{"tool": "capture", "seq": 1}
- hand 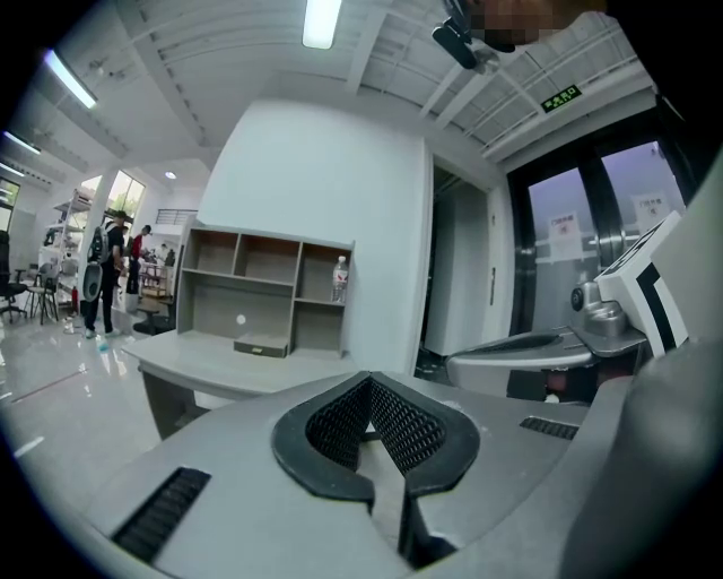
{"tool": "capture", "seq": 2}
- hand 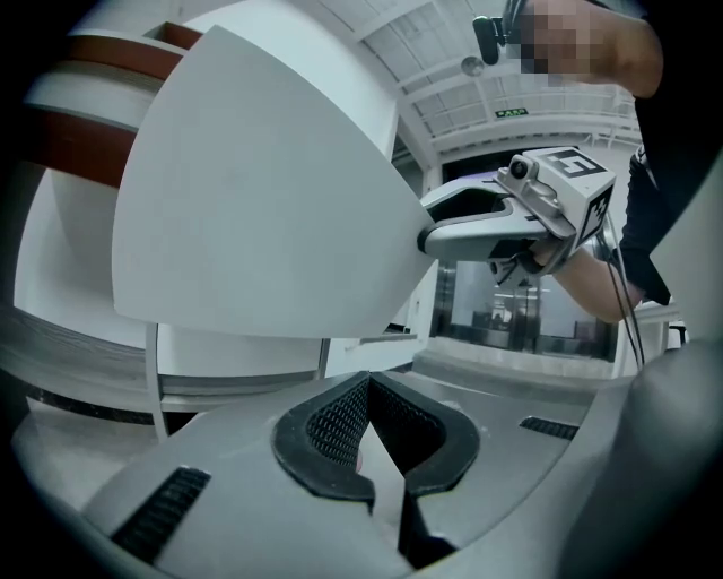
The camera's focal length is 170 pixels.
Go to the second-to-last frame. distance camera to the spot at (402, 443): 7 centimetres
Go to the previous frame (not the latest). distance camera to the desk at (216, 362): 49 centimetres
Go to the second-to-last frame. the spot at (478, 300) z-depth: 177 centimetres
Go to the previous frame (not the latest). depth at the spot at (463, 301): 193 centimetres
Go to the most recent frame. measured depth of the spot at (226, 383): 15 centimetres
